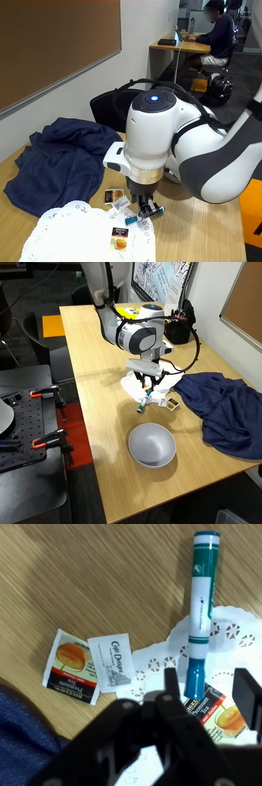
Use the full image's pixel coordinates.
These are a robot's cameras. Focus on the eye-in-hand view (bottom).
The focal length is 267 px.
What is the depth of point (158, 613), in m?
0.237
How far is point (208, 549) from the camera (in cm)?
19.1
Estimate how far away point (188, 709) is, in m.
0.259
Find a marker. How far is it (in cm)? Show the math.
Location: (201, 607)
Edges: (189, 614), (211, 616)
Span in the image = √((211 − 189)² + (616 − 614)²) = 22 px
True span ≈ 1.8 cm
Depth = focal length × true span ÷ span in the image = 267 × 1.8 ÷ 22 = 21.8 cm
